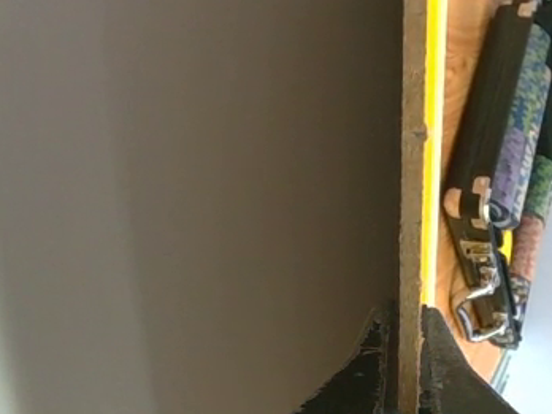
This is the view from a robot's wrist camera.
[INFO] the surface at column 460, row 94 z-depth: 49.9 cm
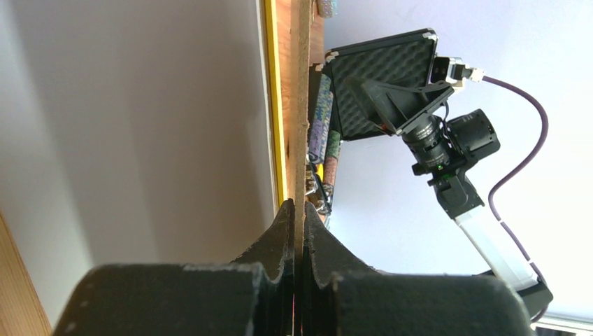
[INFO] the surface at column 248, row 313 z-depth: 3.1 cm
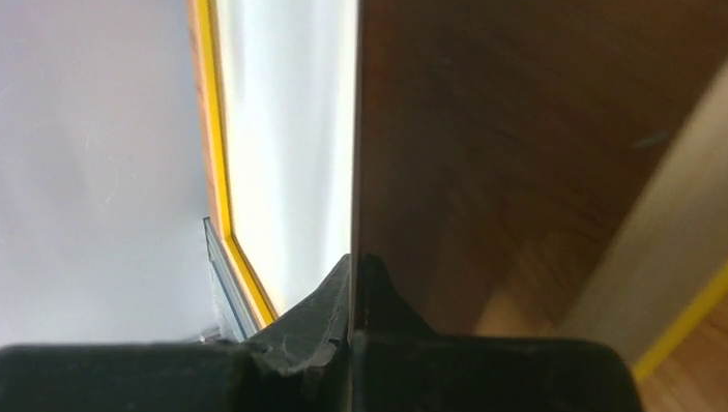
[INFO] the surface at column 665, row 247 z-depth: 9.0 cm
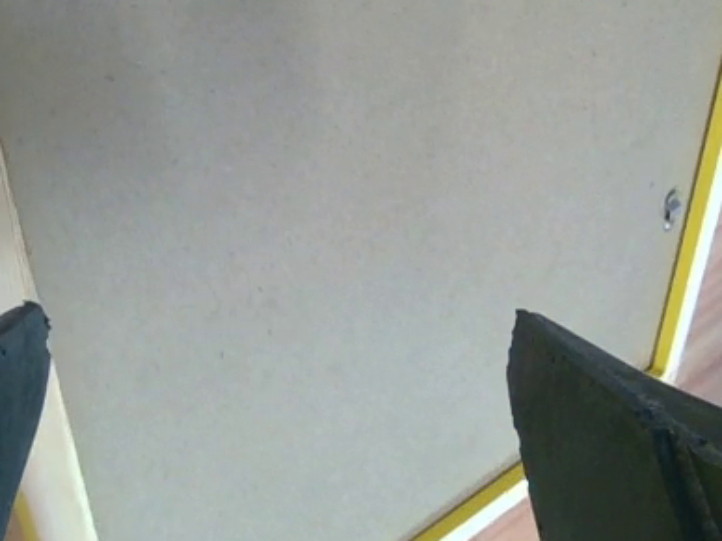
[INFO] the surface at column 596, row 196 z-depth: 33.9 cm
